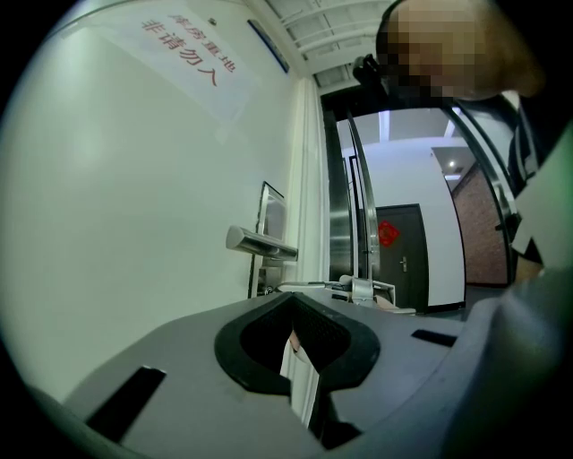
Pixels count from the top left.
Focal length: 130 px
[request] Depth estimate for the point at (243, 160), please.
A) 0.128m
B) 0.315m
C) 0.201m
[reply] C) 0.201m
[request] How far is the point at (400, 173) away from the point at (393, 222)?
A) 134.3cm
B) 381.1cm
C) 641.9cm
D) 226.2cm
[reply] A) 134.3cm
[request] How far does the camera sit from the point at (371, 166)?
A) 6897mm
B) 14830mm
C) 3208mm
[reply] C) 3208mm
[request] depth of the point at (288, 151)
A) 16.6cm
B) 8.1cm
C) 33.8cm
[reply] C) 33.8cm
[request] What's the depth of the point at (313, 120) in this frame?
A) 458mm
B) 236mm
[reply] A) 458mm
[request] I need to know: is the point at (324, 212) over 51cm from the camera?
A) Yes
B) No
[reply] B) No
